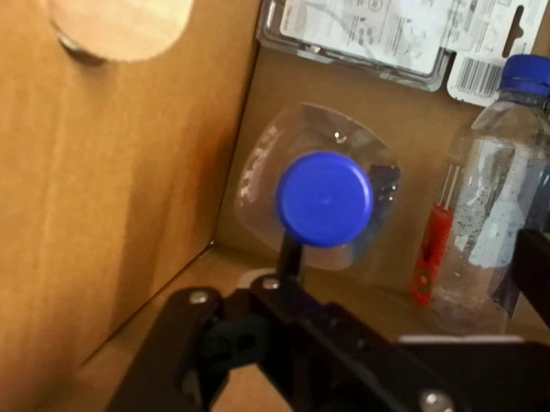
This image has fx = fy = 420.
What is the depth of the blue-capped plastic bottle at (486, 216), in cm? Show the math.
Real size ≈ 17.8 cm
Opposite edges: (449, 329), (540, 57)
Apparent size = √((540 − 449)² + (329 − 57)²) = 287 px
Depth = focal length × real size / apparent size = 420 × 17.8 / 287 = 26.0 cm
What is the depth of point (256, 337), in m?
0.12
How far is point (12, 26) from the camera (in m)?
0.08
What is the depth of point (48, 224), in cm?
10.7
